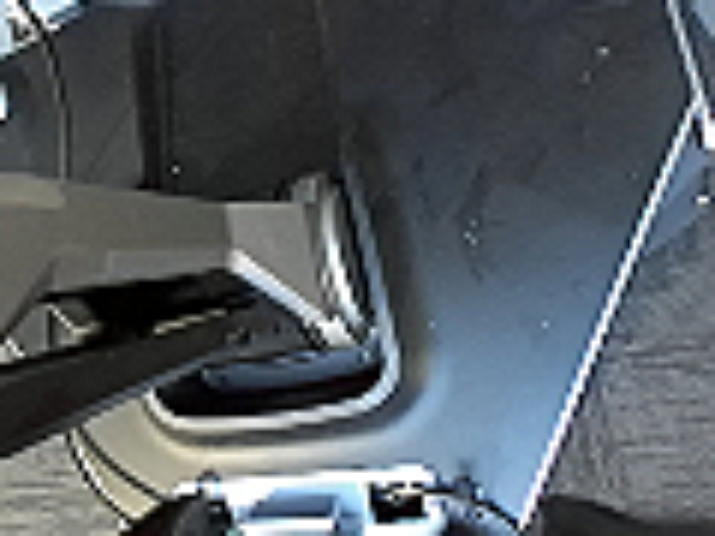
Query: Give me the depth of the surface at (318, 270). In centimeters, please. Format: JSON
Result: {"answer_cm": 32.0}
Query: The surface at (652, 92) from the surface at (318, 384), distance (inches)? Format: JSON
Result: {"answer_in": 12.7}
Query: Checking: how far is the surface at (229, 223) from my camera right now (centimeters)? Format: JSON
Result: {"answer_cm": 24.7}
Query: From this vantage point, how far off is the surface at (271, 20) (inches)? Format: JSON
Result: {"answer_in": 19.0}
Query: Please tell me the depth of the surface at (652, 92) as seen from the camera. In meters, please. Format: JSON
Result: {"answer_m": 0.374}
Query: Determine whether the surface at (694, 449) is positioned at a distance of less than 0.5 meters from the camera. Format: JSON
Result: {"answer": false}
